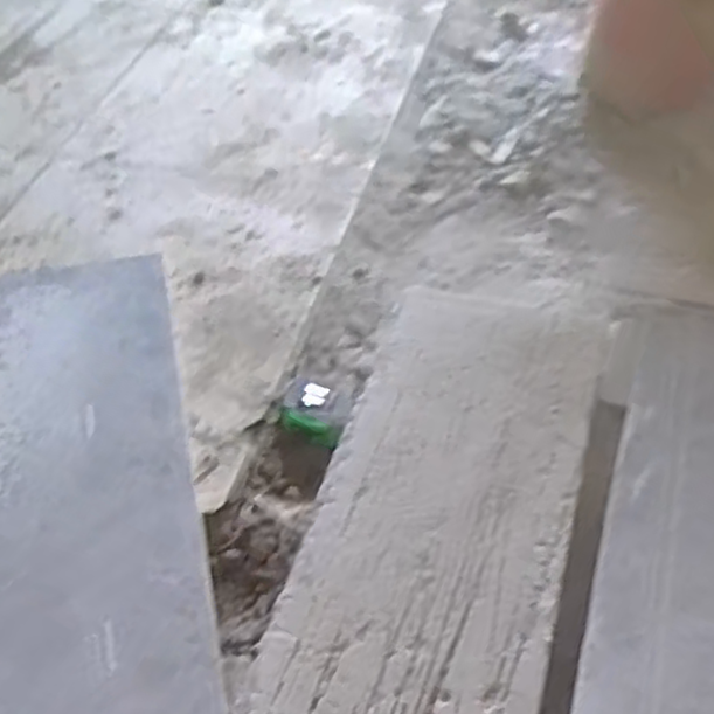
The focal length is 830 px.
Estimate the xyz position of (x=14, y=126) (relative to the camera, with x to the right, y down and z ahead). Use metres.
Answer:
(-0.438, -0.283, 1.201)

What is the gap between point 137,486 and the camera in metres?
0.742

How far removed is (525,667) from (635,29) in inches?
35.08

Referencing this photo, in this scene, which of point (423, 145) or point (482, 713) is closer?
point (482, 713)

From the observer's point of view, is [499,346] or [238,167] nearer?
[499,346]

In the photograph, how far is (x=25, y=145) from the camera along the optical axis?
46.26 inches

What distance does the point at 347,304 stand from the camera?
95.1 cm

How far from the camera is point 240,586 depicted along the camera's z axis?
70.7 centimetres

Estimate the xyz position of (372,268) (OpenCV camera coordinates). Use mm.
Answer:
(22, -92, 988)

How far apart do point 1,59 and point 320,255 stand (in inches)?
25.49

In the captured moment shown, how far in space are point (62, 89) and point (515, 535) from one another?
0.963 meters

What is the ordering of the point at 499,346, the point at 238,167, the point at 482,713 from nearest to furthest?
1. the point at 482,713
2. the point at 499,346
3. the point at 238,167

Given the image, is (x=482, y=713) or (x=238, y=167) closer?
(x=482, y=713)

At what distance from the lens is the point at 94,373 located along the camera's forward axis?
0.845 m

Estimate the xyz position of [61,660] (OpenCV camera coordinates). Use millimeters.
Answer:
(-225, 236, 627)

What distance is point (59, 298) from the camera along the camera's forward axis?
929 mm

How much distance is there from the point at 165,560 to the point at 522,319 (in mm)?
384

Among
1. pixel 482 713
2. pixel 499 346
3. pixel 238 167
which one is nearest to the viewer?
pixel 482 713

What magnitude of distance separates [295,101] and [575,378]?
665 millimetres

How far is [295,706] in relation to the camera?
0.526 metres

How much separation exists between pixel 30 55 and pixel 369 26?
1.619 ft

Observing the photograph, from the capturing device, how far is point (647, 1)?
43.27 inches

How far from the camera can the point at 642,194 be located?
1083 millimetres
